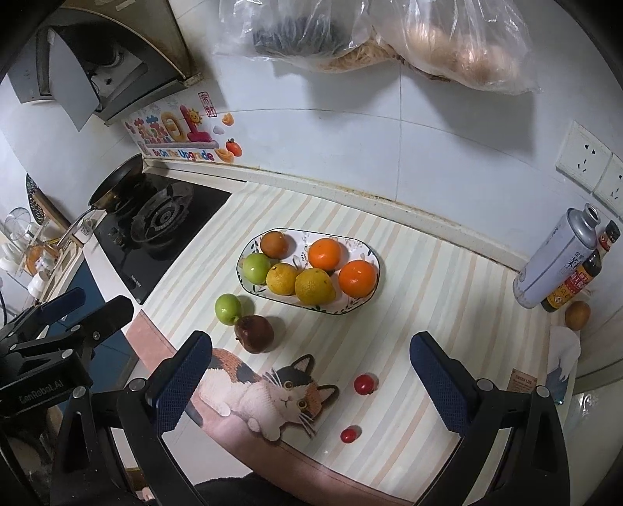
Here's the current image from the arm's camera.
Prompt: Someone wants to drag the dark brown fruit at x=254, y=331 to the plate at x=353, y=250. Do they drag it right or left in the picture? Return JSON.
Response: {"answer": "right"}

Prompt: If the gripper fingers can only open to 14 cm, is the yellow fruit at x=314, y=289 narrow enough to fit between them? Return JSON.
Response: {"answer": true}

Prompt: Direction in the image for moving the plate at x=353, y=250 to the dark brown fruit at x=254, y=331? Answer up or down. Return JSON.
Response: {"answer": "down"}

